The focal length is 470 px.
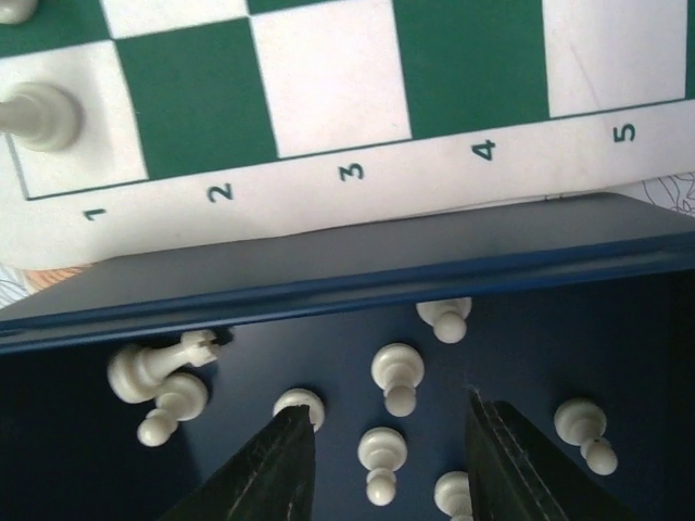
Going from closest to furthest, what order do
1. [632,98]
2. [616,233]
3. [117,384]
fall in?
[616,233] → [632,98] → [117,384]

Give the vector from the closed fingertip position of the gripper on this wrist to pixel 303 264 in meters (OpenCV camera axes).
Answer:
(-0.020, -0.034, 0.008)

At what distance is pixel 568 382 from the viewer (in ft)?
0.461

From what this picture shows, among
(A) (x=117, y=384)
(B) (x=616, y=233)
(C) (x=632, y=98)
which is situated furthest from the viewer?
(A) (x=117, y=384)

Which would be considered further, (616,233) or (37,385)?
(37,385)

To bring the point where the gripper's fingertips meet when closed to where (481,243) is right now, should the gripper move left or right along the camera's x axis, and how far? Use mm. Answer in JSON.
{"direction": "right", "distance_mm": 17}

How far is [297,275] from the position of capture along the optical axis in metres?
0.094

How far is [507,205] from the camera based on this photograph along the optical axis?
129 mm

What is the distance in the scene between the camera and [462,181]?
0.421ft

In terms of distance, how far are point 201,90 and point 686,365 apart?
0.510 feet

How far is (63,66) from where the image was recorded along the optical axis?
0.431 feet

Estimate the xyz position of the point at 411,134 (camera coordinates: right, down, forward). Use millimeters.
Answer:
(17, -34, 126)

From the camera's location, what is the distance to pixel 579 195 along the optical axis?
0.127 meters

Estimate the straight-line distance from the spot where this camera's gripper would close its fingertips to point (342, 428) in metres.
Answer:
0.063

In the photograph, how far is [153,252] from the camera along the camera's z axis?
5.60 inches

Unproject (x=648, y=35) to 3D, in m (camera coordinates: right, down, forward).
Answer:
(0.077, -0.058, 0.112)

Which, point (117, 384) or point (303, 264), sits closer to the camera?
point (303, 264)

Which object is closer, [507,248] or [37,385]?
[507,248]

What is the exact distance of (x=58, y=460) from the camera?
13.5 centimetres

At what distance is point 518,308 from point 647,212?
1.80 inches

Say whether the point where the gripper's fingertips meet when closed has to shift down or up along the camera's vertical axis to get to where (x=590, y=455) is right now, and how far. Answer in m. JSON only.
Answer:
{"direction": "down", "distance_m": 0.020}

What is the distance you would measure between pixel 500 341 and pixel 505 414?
0.198 ft

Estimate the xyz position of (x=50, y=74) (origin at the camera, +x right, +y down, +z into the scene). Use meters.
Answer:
(-0.079, -0.050, 0.132)

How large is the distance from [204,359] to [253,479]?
0.084 m

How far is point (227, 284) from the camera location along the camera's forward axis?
0.316ft

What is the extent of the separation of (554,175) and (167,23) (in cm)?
11.0

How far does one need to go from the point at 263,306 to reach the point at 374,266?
2.2 centimetres
